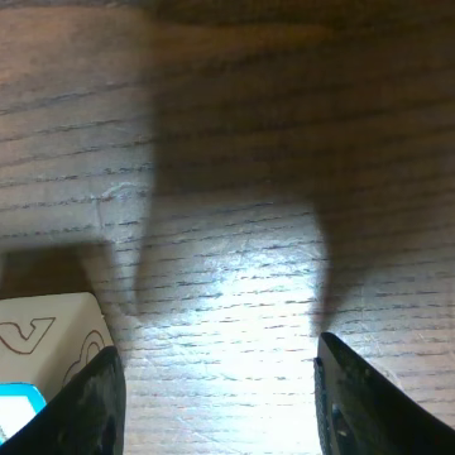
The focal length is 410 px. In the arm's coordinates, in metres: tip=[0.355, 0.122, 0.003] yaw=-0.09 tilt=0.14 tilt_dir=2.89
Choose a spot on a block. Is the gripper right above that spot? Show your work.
Block: at (39, 335)
Spot straight below the gripper: (214, 339)
Error right in the picture ≈ -0.037 m
Error up in the picture ≈ 0.010 m
Picture right, in the arm's axes = (cos(yaw), sin(yaw)) = (cos(-0.09), sin(-0.09)) = (0.996, -0.090)
Picture up, in the arm's axes = (-sin(yaw), cos(yaw)) = (0.090, 0.996)
Move = error right × picture right + error up × picture up = -0.037 × (0.996, -0.090) + 0.010 × (0.090, 0.996) = (-0.036, 0.013) m
Goal = tip + move = (0.355, 0.122) + (-0.036, 0.013) = (0.319, 0.135) m
Distance to move = √((-0.036)² + 0.013²) = 0.038 m
Lined up (within 0.02 m)? 0.038 ≥ 0.02, so no
